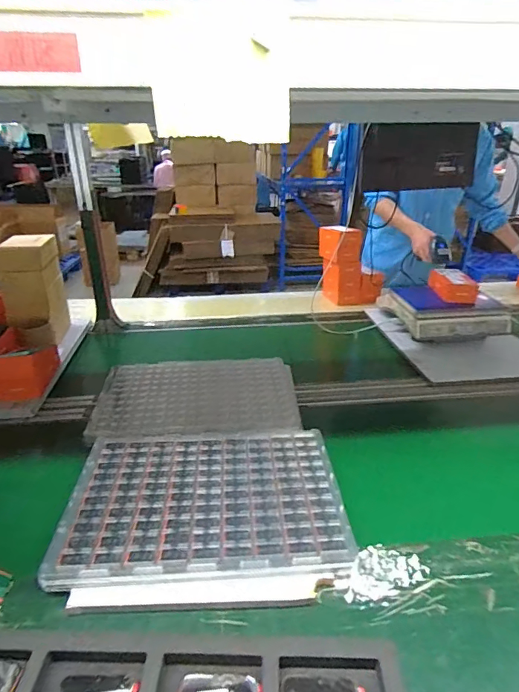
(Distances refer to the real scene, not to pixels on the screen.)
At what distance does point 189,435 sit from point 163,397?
6.41 inches

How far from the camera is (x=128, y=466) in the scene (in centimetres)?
79.9

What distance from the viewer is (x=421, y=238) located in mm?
1574

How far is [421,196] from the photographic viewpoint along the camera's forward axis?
1753mm

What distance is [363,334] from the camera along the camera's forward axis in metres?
1.709

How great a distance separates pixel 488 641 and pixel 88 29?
820mm

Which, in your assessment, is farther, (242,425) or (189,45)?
(242,425)

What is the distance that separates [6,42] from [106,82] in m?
0.078

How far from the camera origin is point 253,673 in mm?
429

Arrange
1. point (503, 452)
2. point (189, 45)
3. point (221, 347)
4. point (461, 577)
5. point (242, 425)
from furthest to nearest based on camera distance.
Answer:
point (221, 347) → point (503, 452) → point (242, 425) → point (461, 577) → point (189, 45)

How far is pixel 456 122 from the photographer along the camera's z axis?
1331 millimetres

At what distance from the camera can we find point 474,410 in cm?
120.6

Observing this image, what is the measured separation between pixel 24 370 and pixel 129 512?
56.8 cm

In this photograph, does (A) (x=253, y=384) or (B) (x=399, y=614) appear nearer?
(B) (x=399, y=614)

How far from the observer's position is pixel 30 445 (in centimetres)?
105.1

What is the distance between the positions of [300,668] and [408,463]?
839 mm

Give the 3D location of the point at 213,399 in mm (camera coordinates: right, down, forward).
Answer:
(-106, 125, 1002)

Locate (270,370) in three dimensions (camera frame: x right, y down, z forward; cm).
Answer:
(2.9, 6.4, 114.2)

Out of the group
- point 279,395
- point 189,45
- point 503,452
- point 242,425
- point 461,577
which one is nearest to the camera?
point 189,45

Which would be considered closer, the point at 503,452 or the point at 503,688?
the point at 503,688

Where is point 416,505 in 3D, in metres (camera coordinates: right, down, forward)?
(0.426, 0.434, 1.173)

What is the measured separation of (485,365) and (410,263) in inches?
23.65

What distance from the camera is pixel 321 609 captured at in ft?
1.989
